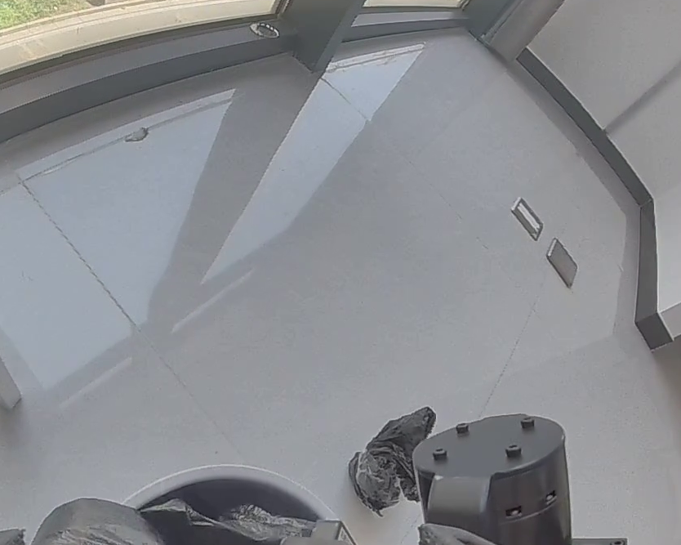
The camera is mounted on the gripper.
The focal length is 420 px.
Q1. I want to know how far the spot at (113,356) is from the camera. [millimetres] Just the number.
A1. 485

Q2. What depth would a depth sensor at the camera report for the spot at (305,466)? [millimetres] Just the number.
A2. 556

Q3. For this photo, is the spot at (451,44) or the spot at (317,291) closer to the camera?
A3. spot at (317,291)

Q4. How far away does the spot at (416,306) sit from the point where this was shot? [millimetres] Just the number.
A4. 833

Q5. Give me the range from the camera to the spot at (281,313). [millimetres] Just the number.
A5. 659

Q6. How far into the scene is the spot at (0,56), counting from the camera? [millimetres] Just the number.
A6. 510

